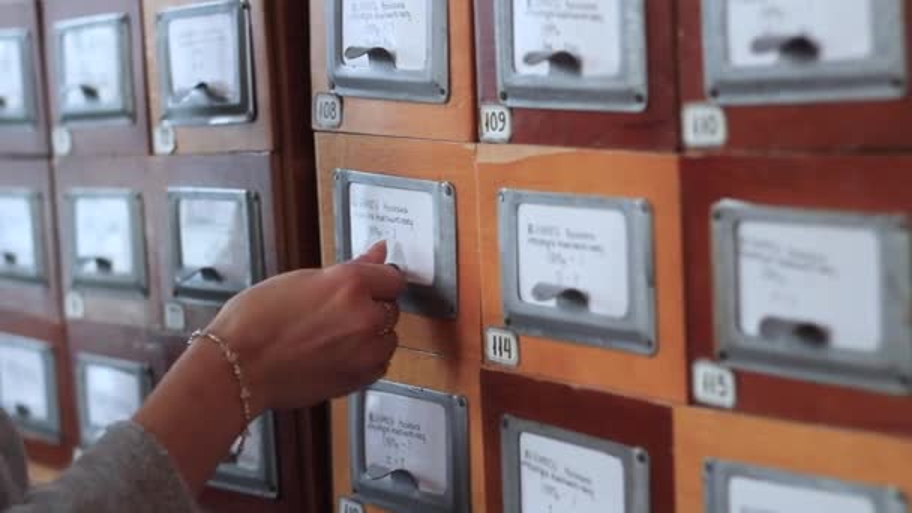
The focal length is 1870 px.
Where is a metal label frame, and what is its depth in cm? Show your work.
Pixel: (582, 321)
Endpoints: (498, 213), (657, 341)
Size in pixels = sqrt((657 - 498)^2 + (341 - 213)^2) = 204 px
Real size ≈ 11.3 cm
Depth = focal length * real size / size in pixels = 1870 * 11.3 / 204 = 103.6 cm
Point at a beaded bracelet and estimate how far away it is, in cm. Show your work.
Pixel: (239, 381)
Endpoints: (215, 335), (243, 450)
Size in pixels = sqrt((243 - 215)^2 + (450 - 335)^2) = 118 px
Real size ≈ 6.7 cm
Depth = focal length * real size / size in pixels = 1870 * 6.7 / 118 = 106.2 cm
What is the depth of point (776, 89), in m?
0.946
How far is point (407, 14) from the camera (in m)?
1.126
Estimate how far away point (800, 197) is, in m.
0.940
